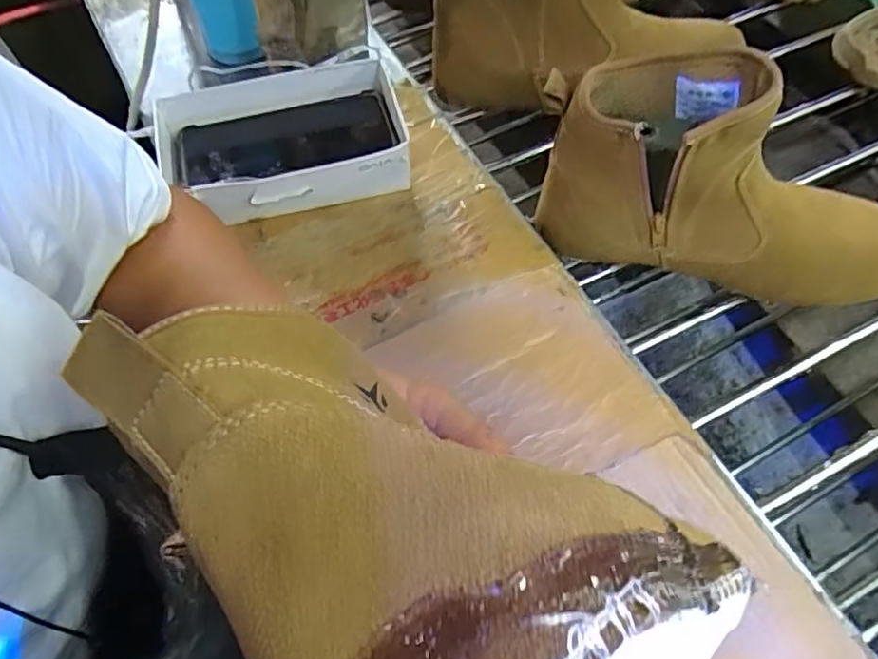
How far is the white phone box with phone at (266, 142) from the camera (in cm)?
49.6
